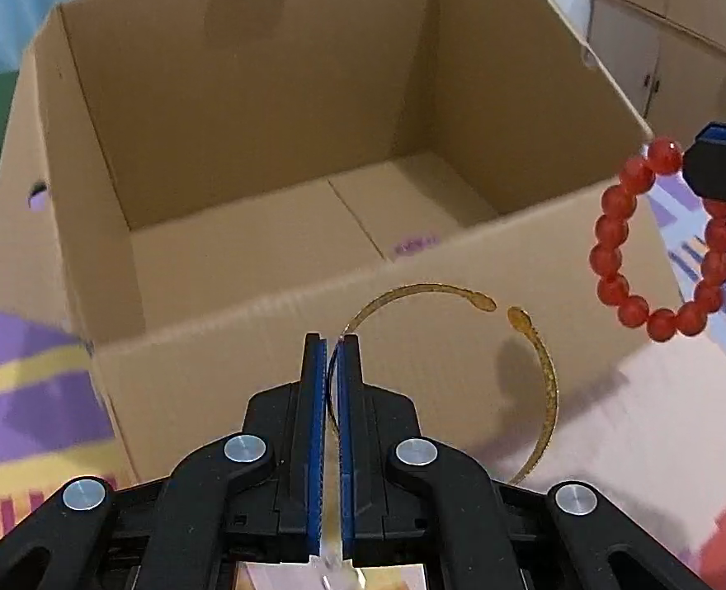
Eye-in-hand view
Operator: Work out how far the spot at pixel (374,548) is from the camera's viewpoint. (Unit: mm) Reply in plain English.
Robot: From the lens, the spot at pixel (374,548) is about 71 mm away.
Operator: How much depth separates the spot at pixel (663,573) from the spot at pixel (378,181)? (Unit: mm) Reply in plain English.
Robot: The offset in depth of the spot at pixel (378,181) relative to the spot at pixel (663,573) is 404 mm.
Operator: What distance separates the spot at pixel (228,430) from the camera? (Unit: mm) Reply in plain English.
Robot: The camera sees the spot at pixel (228,430) at a depth of 197 mm.
Operator: From where the camera stands, is the spot at pixel (331,334) or the spot at pixel (271,479) closer? Reply in plain English.
Robot: Checking the spot at pixel (331,334) against the spot at pixel (271,479), the one with less depth is the spot at pixel (271,479).
